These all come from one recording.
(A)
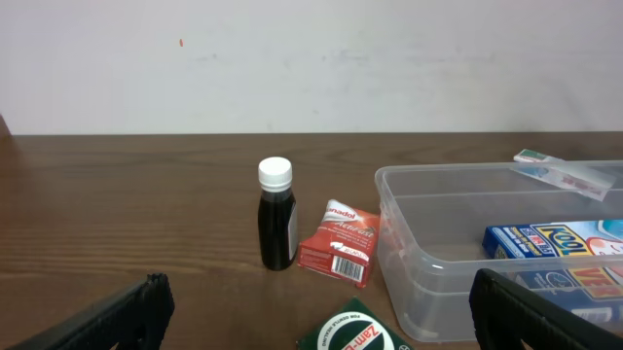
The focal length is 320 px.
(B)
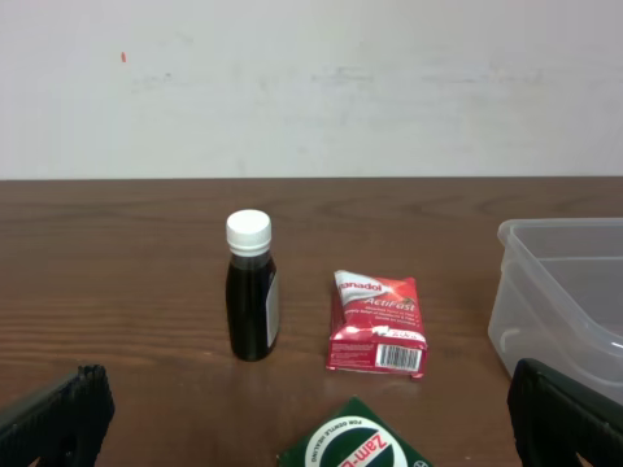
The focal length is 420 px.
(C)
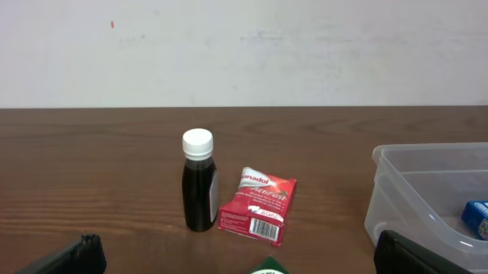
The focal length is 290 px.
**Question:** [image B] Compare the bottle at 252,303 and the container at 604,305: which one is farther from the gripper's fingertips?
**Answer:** The container.

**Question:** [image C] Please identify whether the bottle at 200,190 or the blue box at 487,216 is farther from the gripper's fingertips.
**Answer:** The blue box.

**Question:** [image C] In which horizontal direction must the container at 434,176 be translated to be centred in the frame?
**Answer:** Left.

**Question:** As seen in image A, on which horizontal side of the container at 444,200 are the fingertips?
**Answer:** Left.

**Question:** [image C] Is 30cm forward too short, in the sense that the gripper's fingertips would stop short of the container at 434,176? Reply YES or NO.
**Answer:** NO.

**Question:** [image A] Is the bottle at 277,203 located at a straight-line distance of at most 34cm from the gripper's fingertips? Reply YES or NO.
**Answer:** YES.

